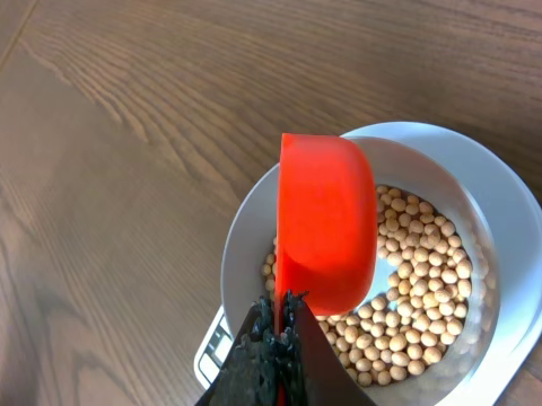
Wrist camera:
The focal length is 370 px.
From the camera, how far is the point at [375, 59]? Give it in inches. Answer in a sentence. The point at [375, 59] lies at roughly 10.4 in from the camera.
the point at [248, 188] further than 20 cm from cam yes
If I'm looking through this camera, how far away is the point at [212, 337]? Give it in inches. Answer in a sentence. Looking through the camera, the point at [212, 337] is about 10.1 in away.
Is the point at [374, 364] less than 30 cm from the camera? yes
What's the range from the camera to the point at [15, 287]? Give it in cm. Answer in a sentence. The camera sees the point at [15, 287] at a depth of 44.8 cm.
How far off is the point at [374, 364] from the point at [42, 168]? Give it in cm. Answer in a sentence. Taking depth into account, the point at [42, 168] and the point at [374, 364] are 49.0 cm apart.
